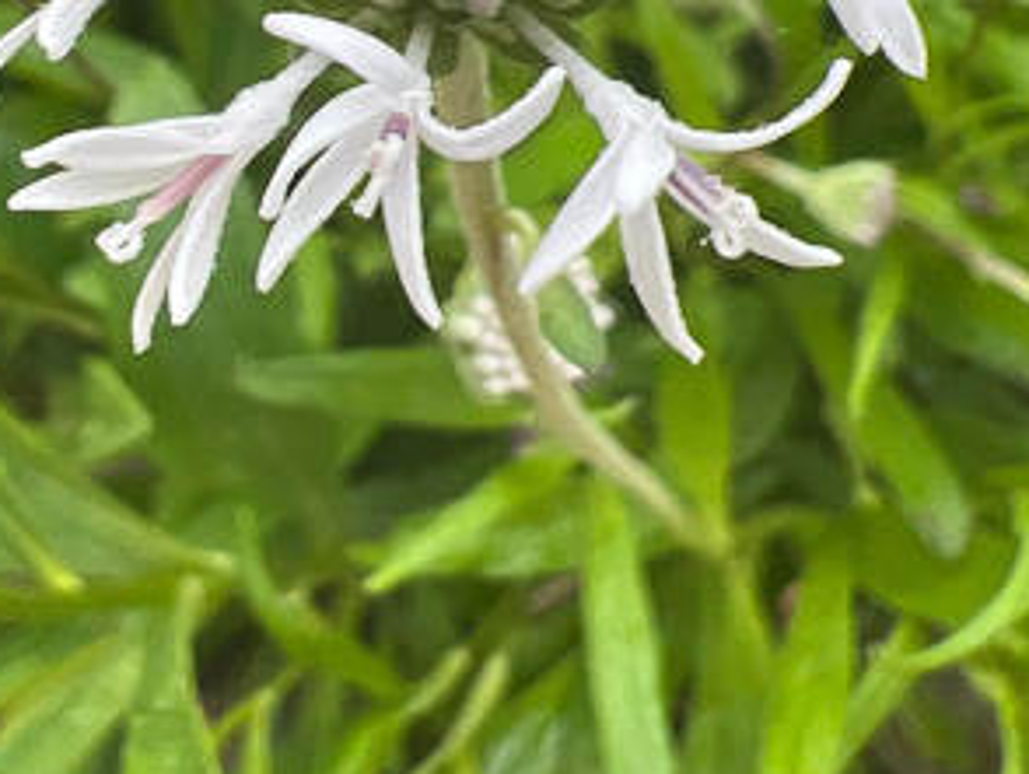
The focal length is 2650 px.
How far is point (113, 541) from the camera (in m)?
0.117
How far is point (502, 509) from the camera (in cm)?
11.5
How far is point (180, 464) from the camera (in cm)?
13.4
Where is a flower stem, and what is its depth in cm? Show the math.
Location: (523, 316)
Edge pixels: (439, 82), (687, 544)
Size in the image = √((687 − 439)² + (544 − 82)²) = 524 px
Actual size ≈ 1.9 cm
Depth = focal length × actual size / size in the image = 2650 × 1.9 / 524 = 9.6 cm
